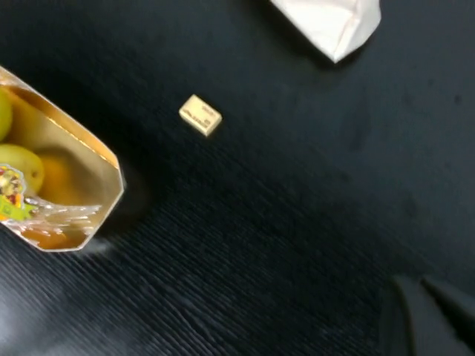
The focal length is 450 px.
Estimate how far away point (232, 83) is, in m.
0.44
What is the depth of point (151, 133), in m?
0.42
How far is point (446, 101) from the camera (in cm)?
43.2
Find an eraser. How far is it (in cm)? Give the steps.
Location: (197, 113)
Edge pixels: (185, 103), (216, 127)
Size in the image = sqrt((216 - 185)**2 + (127 - 103)**2) = 39 px
Physical size ~ 3.8 cm
Depth = focal length * physical size / size in the image = 450 * 3.8 / 39 = 43.8 cm
